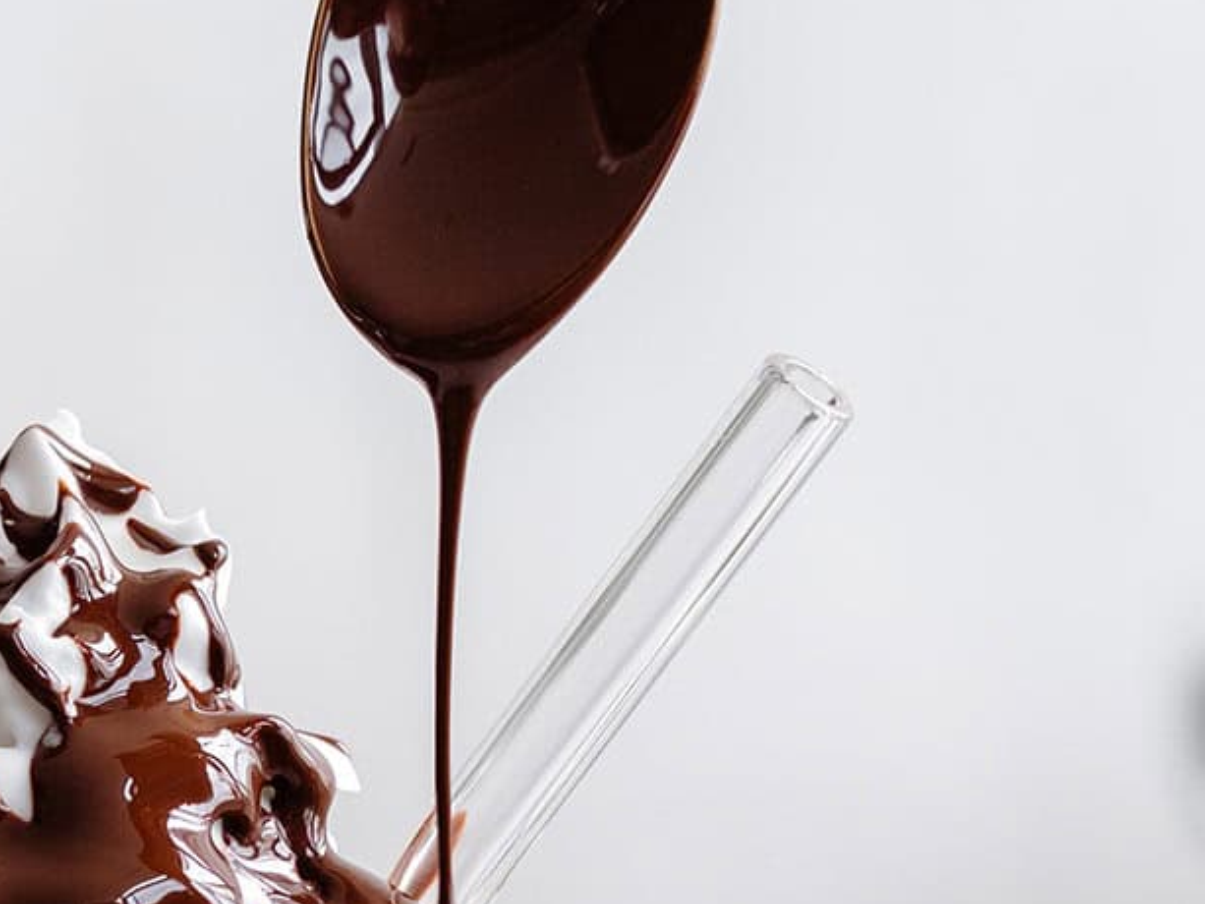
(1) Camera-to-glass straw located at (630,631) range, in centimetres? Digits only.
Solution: 55.1
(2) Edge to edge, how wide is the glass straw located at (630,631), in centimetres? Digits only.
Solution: 0.8
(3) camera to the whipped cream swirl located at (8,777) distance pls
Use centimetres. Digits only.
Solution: 51.5
